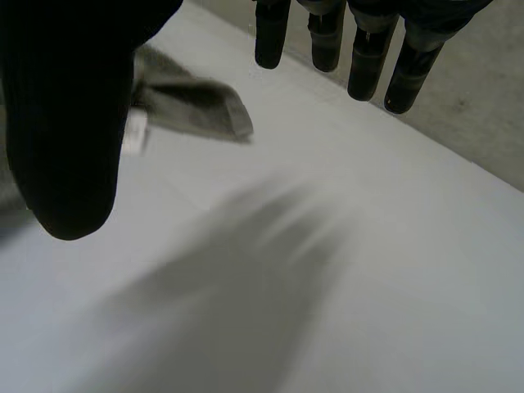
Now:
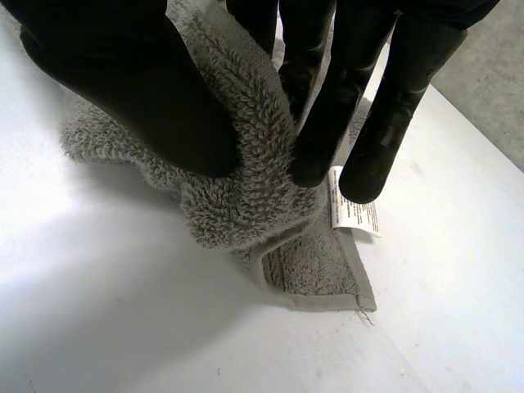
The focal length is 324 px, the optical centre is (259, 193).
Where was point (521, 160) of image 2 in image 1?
[459, 146]
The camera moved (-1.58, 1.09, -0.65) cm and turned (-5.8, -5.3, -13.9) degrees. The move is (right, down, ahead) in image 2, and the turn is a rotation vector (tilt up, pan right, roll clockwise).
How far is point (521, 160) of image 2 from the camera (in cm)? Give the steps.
In image 1: (459, 146)
Lens distortion: small
Without the rotation = (459, 146) rotated by (5.8, 5.3, 13.9) degrees = (516, 166)
Parallax in y = 166 - 160 = 6 px, too small to triangulate
Depth ≈ 55.5 cm
